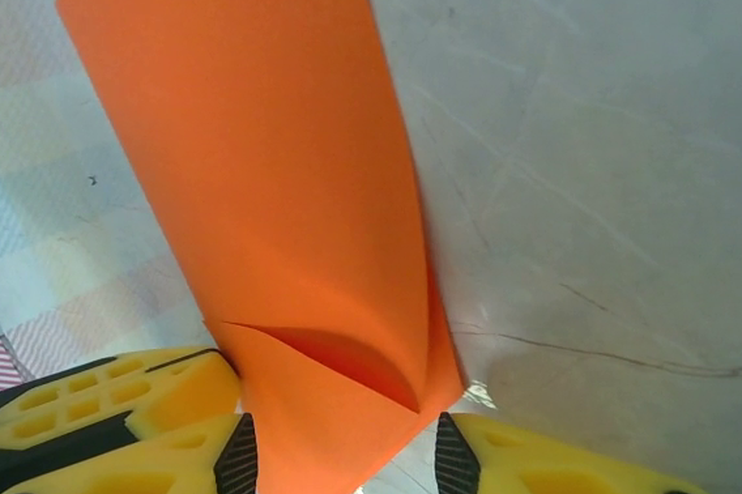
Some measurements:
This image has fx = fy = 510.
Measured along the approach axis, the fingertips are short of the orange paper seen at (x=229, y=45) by four centimetres.
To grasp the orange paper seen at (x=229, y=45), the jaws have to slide left.
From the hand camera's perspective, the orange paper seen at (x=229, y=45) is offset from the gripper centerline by six centimetres up.
